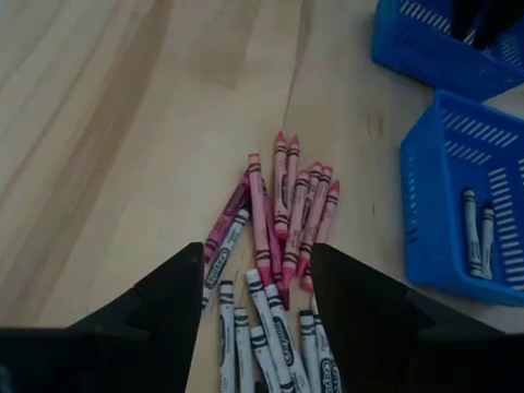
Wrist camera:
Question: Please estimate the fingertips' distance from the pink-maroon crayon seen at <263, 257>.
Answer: Approximately 12.5 centimetres.

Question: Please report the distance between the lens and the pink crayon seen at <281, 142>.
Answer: Approximately 27.7 centimetres.

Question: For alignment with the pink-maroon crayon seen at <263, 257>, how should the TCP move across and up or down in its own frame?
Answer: 1.3 centimetres to the right / 5.9 centimetres down.

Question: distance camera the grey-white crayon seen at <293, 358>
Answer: Approximately 20.9 centimetres.

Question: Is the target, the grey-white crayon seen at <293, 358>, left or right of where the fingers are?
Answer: Right.

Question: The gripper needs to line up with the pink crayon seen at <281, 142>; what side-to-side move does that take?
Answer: 3.0 centimetres to the right.

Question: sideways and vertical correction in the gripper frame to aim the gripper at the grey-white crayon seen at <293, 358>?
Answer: 2.8 centimetres to the right / 10.5 centimetres down.

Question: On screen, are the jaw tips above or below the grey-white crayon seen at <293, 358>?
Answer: Above.

